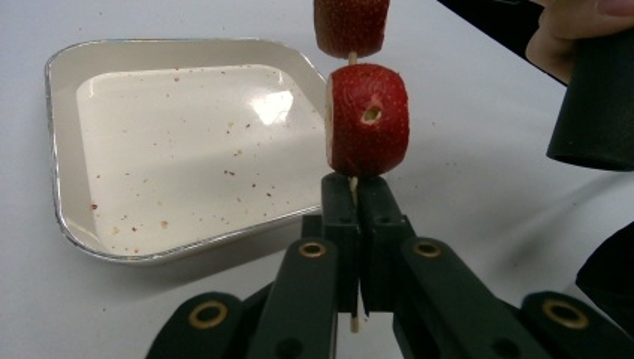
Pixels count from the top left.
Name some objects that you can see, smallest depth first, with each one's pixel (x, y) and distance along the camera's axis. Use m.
red fruit piece: [367, 117]; 0.098 m
red fruit piece: [343, 27]; 0.108 m
white rectangular tray: [162, 150]; 0.166 m

